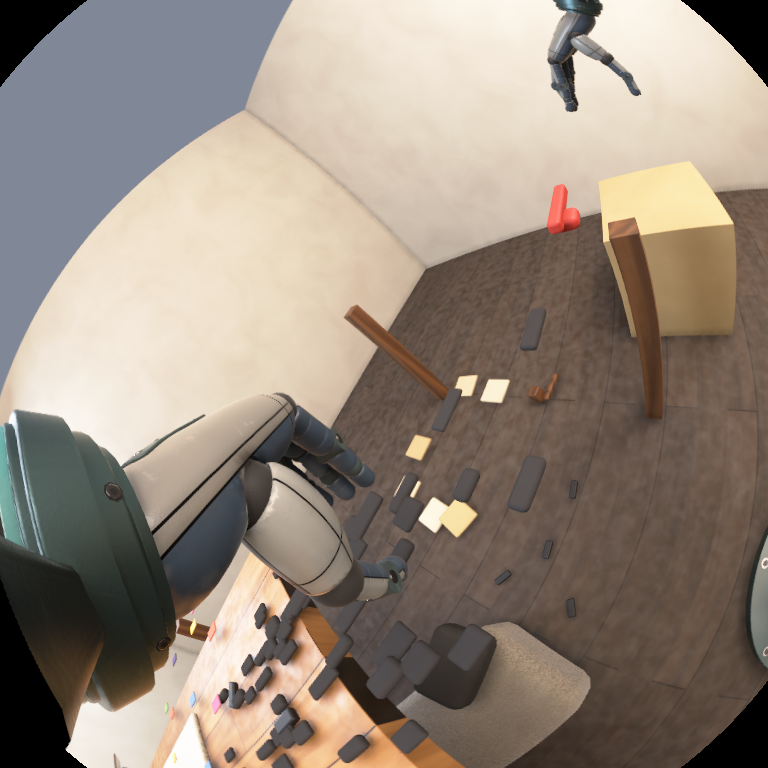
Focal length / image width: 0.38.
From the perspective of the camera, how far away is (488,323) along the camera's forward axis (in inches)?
62.12

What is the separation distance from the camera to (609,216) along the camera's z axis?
655mm

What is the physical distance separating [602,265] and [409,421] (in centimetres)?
136.3

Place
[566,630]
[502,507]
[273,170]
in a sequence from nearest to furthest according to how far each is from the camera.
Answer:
[566,630]
[502,507]
[273,170]

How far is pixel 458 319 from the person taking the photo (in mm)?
1826

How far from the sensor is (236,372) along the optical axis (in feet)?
6.04

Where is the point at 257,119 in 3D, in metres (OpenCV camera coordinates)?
(-1.140, -2.383, 1.689)

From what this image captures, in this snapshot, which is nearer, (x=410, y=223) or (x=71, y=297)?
(x=71, y=297)

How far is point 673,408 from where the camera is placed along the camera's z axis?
609 mm

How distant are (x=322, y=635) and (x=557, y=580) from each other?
2.377ft

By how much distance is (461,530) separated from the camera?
37.95 inches

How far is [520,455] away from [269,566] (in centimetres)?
109.3

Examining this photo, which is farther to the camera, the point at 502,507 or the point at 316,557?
the point at 502,507

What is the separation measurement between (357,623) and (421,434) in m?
0.99

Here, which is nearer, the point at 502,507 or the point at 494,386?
the point at 502,507

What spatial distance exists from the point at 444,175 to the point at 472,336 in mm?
1235

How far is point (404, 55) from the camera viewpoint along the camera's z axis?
93.2 centimetres

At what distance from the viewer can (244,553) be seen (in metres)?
1.84

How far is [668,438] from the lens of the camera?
585 millimetres

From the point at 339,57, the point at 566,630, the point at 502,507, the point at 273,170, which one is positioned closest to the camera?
the point at 566,630

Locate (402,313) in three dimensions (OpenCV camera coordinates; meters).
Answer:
(0.163, -0.621, 2.522)

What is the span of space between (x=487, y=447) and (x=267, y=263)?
1.90m

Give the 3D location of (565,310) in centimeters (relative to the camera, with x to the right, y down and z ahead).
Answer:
(87.2, -35.3, 118.9)
